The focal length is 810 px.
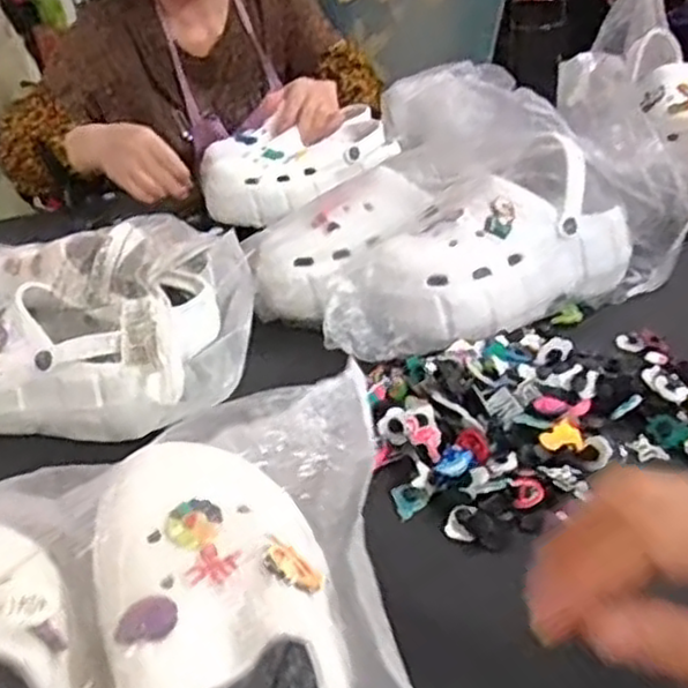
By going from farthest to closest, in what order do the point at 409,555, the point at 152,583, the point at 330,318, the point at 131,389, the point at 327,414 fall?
1. the point at 330,318
2. the point at 131,389
3. the point at 409,555
4. the point at 327,414
5. the point at 152,583

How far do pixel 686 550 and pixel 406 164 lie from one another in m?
0.541

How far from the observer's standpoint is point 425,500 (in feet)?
1.765

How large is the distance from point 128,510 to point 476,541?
0.229m

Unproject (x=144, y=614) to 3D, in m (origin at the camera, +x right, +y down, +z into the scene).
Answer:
(-0.083, 0.112, 0.326)

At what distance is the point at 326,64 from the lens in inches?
49.58

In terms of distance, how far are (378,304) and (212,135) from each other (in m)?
0.702

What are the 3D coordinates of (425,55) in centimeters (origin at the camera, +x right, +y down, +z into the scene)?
(16.0, -58.3, 169.8)

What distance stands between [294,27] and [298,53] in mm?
39

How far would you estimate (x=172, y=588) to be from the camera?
13.37 inches

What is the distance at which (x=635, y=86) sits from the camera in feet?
3.296

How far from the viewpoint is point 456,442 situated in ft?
1.835

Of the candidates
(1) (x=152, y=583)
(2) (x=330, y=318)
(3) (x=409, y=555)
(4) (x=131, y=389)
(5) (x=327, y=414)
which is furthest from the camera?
(2) (x=330, y=318)

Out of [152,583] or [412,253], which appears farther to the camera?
[412,253]

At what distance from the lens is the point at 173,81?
1237 mm

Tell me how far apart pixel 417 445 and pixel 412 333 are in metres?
0.144

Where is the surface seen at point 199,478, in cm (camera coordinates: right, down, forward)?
(-7.1, 6.6, 38.9)

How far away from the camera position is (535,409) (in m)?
0.588

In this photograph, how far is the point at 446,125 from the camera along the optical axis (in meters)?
1.011

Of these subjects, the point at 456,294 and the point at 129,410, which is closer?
the point at 129,410

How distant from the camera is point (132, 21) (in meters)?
1.186

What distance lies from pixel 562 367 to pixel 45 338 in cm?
40.1

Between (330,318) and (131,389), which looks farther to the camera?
(330,318)
